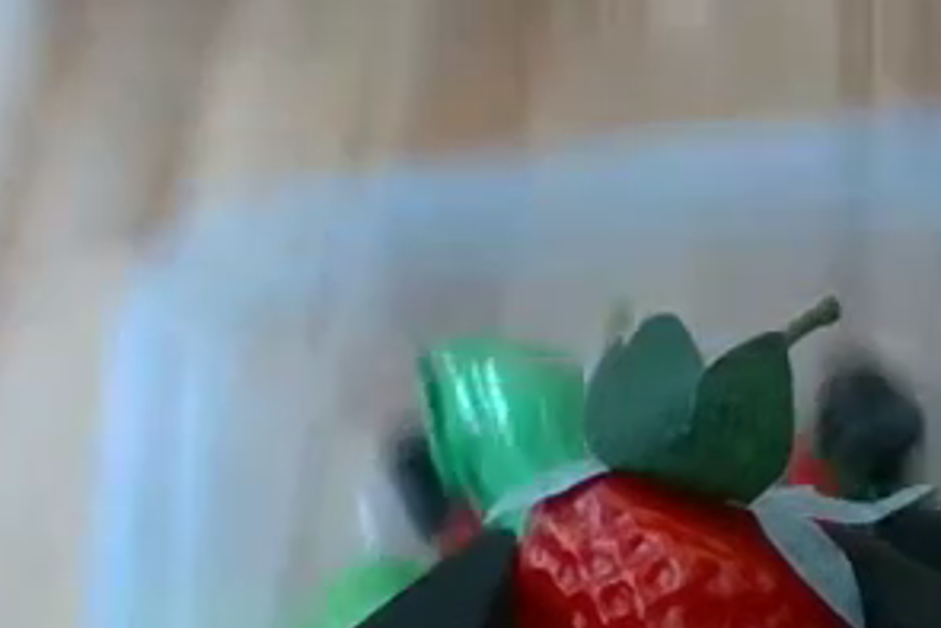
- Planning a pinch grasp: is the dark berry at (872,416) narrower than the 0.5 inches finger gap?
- Nope
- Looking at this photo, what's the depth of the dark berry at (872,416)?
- About 23.2 centimeters from the camera.
